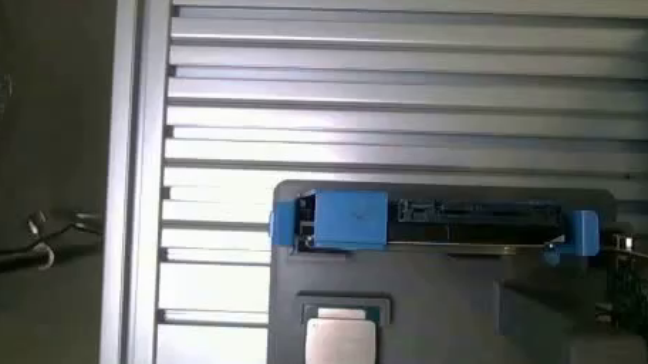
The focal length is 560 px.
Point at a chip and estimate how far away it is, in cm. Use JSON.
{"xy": [341, 350], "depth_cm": 33.1}
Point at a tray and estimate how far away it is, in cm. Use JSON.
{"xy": [478, 319], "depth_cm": 34.2}
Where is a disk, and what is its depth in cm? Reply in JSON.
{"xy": [448, 222], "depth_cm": 20.4}
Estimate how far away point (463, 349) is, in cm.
34.1
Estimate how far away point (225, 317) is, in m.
0.36
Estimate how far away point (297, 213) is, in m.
0.20
